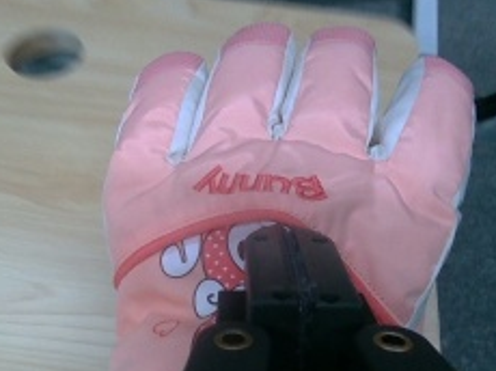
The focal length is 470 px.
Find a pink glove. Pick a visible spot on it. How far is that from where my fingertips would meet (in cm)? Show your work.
Where the fingertips would meet: at (275, 272), depth ≈ 11.2 cm
Pink glove: at (257, 143), depth ≈ 14.9 cm
Forward = object depth − fingertip depth = 14.9 − 11.2 = 3.7 cm
Right of the fingertips ≈ -0.3 cm
Down from the fingertips ≈ -3.9 cm
Distance = √(forward² + right² + down²) = √(3.7² + (-0.3)² + (-3.9)²) = 5.4 cm
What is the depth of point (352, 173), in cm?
13.9
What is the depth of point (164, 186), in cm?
14.6
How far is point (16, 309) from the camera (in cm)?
22.0
